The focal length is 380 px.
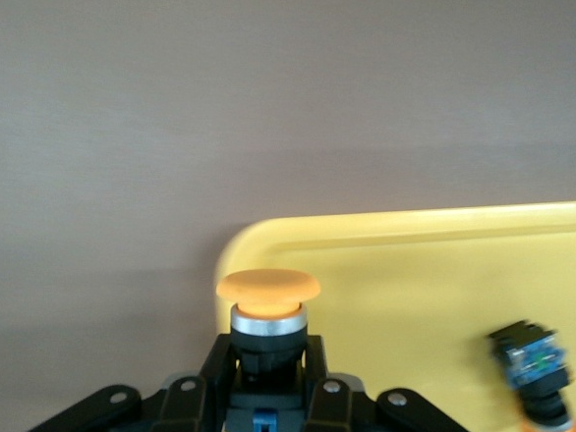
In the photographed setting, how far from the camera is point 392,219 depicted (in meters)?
0.22

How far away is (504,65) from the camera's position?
0.26 meters

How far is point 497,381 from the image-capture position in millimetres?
270

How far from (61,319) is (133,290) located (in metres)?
0.05

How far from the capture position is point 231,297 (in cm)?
14.2

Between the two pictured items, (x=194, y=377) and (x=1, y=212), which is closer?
(x=194, y=377)

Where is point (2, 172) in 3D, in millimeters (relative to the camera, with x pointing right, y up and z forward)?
(-172, 26, 232)

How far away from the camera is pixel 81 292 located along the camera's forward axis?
0.24 meters

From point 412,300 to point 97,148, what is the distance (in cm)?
22.8

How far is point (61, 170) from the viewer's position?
23.5 centimetres

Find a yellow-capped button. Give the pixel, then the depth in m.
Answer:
(267, 312), 0.143 m

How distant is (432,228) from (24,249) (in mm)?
250

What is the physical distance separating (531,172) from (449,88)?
84mm

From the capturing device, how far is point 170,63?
0.24 m

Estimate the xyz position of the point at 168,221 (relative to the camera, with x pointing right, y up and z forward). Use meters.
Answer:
(-0.076, -0.003, 0.243)

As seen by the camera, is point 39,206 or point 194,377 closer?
point 194,377

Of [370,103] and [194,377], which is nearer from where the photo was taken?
[194,377]

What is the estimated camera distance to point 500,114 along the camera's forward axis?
260 mm
